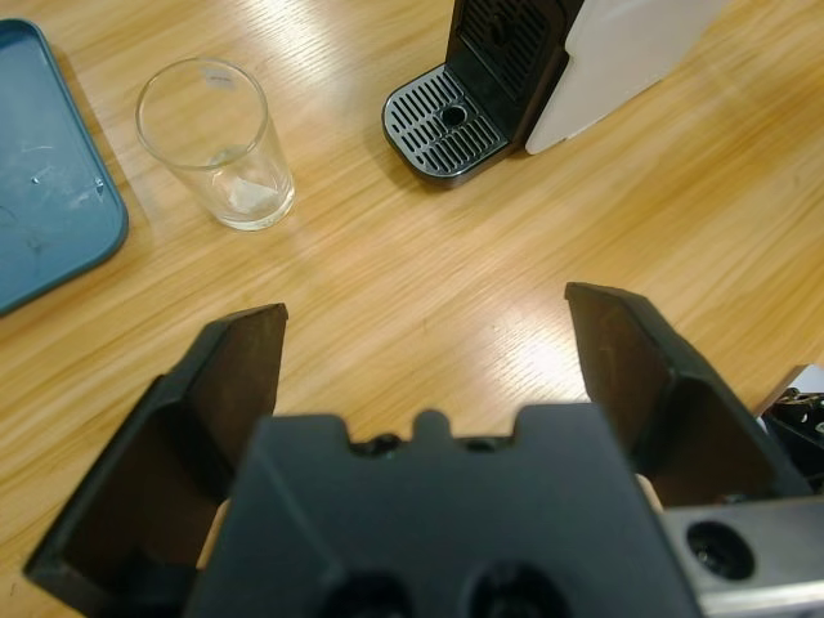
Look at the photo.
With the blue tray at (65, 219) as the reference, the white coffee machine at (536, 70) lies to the right in the picture.
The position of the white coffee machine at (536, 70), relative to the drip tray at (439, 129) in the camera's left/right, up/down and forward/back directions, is 0.056 metres to the right, 0.005 metres up and 0.058 metres back.
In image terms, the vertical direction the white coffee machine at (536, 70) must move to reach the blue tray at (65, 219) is down.
